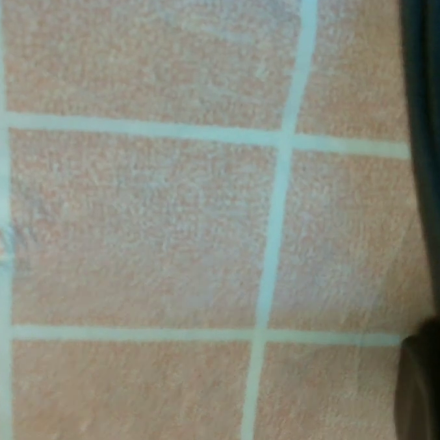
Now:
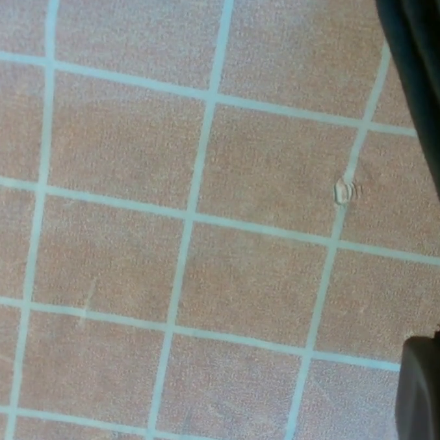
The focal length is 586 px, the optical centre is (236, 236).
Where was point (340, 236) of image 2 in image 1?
[9, 322]
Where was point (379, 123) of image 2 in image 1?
[34, 110]
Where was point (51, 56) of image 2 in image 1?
out of view
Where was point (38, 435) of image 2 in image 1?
out of view
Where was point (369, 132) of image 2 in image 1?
[17, 130]
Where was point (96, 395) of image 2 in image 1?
out of view
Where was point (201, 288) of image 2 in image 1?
out of view
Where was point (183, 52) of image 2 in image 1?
out of view
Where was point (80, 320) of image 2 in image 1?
out of view
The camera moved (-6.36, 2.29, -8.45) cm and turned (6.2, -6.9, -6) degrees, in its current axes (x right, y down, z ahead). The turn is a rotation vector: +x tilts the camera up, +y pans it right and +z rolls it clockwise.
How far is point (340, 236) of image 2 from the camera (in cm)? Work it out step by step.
Same point in image 1: (9, 322)
Lens distortion: small
Without the rotation = (9, 322) rotated by (-6.2, 6.9, 6) degrees = (73, 363)
Shift in x = 73 - 340 = -267 px
Pixels from centre = 73 - 236 = -163 px
Depth = (focal length · move right - pixels from centre · move ahead) / shift = (586 · (-6.36) - (-163) · (-8.45)) / (-267) = (-3726.96 - 1377.35) / (-267) = -5104.31 / (-267) = 19.1 cm
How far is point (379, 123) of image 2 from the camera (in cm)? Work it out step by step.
Same point in image 1: (34, 110)
Lens distortion: small
Without the rotation = (34, 110) rotated by (-6.2, 6.9, 6) degrees = (123, 162)
Shift in x = 123 - 379 = -256 px
Pixels from centre = 123 - 236 = -113 px
Depth = (focal length · move right - pixels from centre · move ahead) / shift = (586 · (-6.36) - (-113) · (-8.45)) / (-256) = (-3726.96 - 954.85) / (-256) = -4681.81 / (-256) = 18.3 cm
